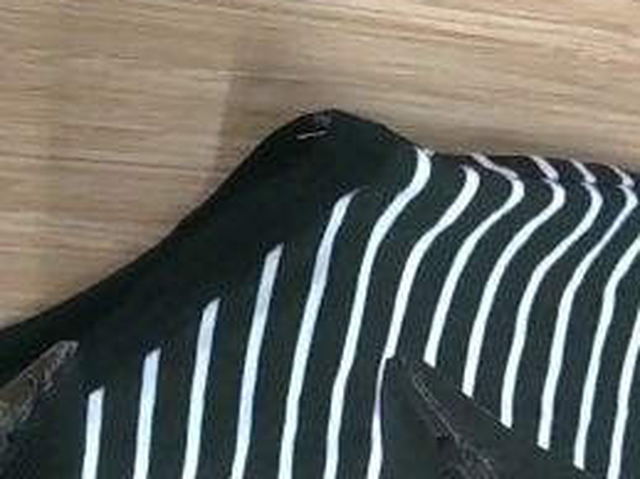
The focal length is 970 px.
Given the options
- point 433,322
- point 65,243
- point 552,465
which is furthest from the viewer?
point 433,322

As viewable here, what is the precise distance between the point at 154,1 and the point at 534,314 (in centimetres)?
9.8

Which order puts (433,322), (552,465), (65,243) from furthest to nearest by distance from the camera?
(433,322)
(65,243)
(552,465)

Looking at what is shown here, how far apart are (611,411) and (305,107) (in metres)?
0.096

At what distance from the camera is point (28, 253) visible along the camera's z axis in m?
0.167

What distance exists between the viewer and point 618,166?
0.659 ft

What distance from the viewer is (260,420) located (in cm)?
18.7

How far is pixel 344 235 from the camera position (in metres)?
0.182

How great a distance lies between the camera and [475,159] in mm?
187

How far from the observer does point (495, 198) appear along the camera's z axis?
0.616 ft

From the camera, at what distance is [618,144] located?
0.655 feet

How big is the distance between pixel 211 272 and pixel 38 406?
0.069m

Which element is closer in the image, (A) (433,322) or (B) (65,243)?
(B) (65,243)

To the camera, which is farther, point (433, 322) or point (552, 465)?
point (433, 322)

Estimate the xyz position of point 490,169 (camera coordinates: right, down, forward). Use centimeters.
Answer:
(3.2, -1.3, 18.7)

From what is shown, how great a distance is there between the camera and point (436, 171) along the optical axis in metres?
0.182

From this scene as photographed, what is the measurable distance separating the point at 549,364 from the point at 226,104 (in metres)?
0.088

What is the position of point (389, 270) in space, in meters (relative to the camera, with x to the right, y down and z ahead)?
(0.013, 0.006, 0.187)

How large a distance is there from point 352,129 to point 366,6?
0.023m

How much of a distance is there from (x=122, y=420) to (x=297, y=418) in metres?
0.034

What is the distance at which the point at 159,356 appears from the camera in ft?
0.584

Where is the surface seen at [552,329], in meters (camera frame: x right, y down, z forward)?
(0.048, 0.019, 0.203)
